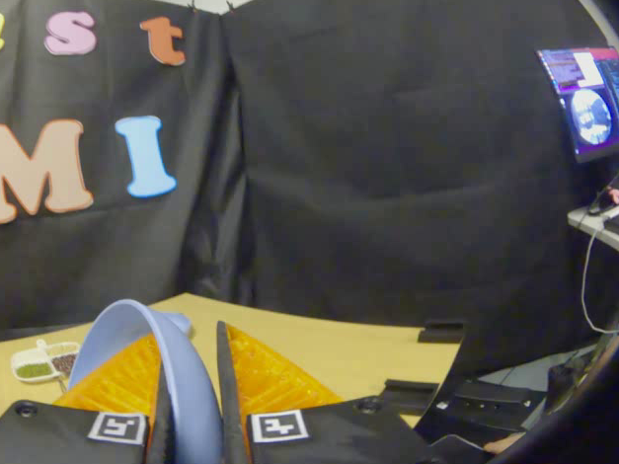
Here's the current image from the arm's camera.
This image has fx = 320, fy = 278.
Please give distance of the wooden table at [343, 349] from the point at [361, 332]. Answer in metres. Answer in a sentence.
A string stretched from the wooden table at [343, 349] to the point at [361, 332] would measure 0.068 metres.

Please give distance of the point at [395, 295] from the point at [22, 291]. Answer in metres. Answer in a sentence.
A string stretched from the point at [395, 295] to the point at [22, 291] would measure 1.080 metres.

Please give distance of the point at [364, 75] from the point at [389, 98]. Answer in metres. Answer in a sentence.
A string stretched from the point at [364, 75] to the point at [389, 98] would measure 0.116 metres.

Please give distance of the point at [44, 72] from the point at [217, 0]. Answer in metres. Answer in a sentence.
A string stretched from the point at [44, 72] to the point at [217, 0] would measure 1.038 metres.

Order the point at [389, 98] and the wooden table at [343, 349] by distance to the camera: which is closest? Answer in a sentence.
The nearer to the camera, of the point at [389, 98] and the wooden table at [343, 349], is the wooden table at [343, 349].

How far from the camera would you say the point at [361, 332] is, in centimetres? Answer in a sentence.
From the lens, the point at [361, 332] is about 55.7 centimetres away.

